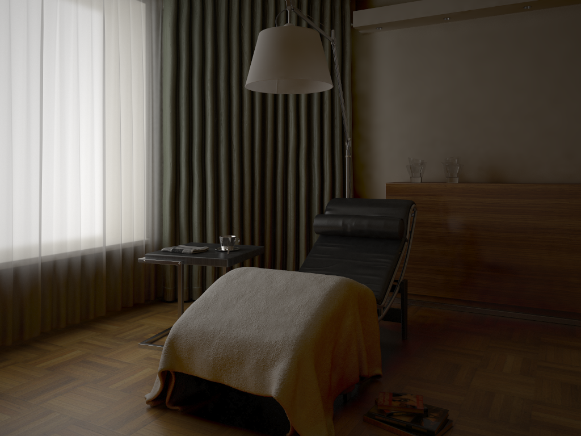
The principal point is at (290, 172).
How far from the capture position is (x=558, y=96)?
3612 mm

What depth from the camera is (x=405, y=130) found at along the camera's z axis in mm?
4139

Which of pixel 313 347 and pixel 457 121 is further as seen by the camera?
pixel 457 121

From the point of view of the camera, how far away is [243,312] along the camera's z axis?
2.02 m

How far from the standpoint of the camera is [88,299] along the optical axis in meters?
3.19

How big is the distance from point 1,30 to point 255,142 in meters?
1.85

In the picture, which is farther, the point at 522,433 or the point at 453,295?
the point at 453,295

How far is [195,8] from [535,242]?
2908 mm

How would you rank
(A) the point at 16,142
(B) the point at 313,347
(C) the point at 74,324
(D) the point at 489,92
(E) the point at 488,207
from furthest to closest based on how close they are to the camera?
(D) the point at 489,92 → (E) the point at 488,207 → (C) the point at 74,324 → (A) the point at 16,142 → (B) the point at 313,347

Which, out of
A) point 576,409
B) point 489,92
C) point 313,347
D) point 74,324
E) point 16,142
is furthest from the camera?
point 489,92

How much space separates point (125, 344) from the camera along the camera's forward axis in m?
2.84

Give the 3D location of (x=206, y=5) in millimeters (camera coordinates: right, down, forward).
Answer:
(-633, -1262, 3793)

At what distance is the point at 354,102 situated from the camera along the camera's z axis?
171 inches

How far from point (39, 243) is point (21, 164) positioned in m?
0.46

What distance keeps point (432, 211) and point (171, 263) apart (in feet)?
6.23

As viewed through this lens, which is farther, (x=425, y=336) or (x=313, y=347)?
(x=425, y=336)

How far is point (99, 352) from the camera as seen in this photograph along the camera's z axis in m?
2.72

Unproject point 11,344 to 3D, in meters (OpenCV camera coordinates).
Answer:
(-1.51, 0.93, 2.72)

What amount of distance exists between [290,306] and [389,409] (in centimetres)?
54

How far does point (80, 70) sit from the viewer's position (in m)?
3.16

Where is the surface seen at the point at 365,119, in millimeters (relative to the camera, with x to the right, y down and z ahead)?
(646, -458, 4307)

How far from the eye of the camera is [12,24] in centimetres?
277

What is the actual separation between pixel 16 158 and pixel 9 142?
4.7 inches
